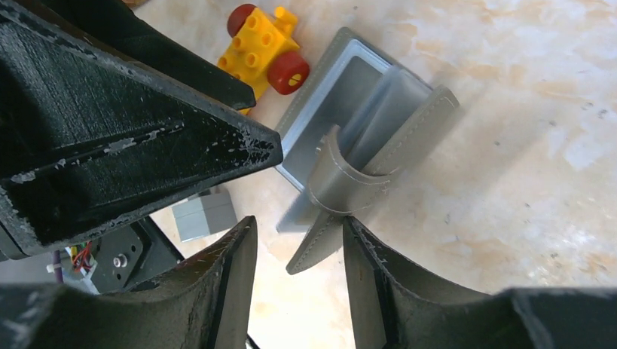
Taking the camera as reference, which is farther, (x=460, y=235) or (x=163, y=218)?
(x=163, y=218)

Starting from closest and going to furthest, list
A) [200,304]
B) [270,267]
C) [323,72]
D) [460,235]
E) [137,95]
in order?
[200,304] → [137,95] → [460,235] → [323,72] → [270,267]

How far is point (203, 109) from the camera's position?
0.345ft

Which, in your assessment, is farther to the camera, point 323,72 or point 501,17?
point 323,72

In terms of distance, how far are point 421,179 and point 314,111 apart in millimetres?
81

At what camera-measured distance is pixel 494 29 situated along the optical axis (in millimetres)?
171

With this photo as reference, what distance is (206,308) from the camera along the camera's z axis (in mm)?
71

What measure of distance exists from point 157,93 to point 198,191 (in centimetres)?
3.5

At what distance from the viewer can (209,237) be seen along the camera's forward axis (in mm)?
275

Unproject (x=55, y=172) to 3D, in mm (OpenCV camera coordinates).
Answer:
(-77, -1, 98)

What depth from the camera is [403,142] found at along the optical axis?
5.64 inches

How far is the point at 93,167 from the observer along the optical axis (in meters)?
0.102

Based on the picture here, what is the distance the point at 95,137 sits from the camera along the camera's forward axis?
9.8 centimetres

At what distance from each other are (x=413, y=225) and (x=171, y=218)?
214 mm

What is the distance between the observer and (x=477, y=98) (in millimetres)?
178

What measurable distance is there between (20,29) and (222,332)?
0.305 feet

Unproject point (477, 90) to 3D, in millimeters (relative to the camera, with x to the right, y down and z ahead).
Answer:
(92, -46, 177)

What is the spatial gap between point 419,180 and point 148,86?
15.3 centimetres

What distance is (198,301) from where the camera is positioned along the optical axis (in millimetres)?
66

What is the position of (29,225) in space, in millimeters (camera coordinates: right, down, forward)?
(-79, 14, 91)

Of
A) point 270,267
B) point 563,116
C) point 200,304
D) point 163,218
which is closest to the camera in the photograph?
point 200,304

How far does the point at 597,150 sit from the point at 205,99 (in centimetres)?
18.1
